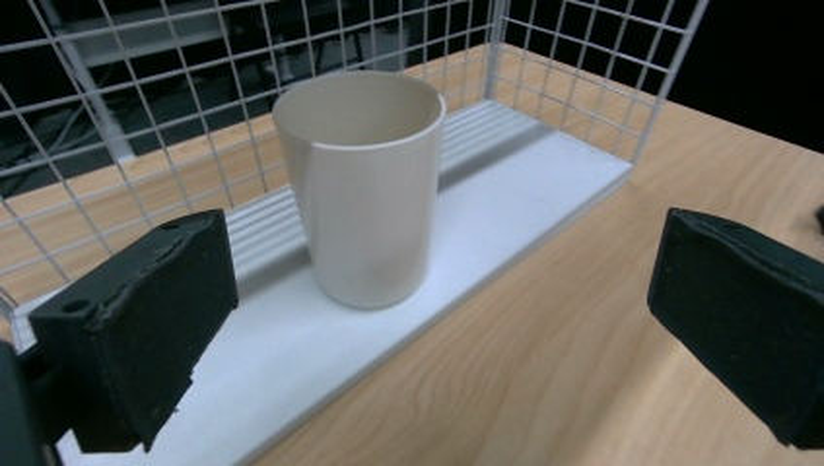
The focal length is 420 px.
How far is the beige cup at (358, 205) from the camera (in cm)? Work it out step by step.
Real span: about 11.5 cm
Opposite edges: (358, 72), (358, 305)
Span in the image = 305 - 72 = 233 px
Distance = focal length * real span / span in the image = 420 * 11.5 / 233 = 20.7 cm
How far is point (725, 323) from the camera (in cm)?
6.9
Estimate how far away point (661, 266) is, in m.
0.081
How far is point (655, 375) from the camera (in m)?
0.217
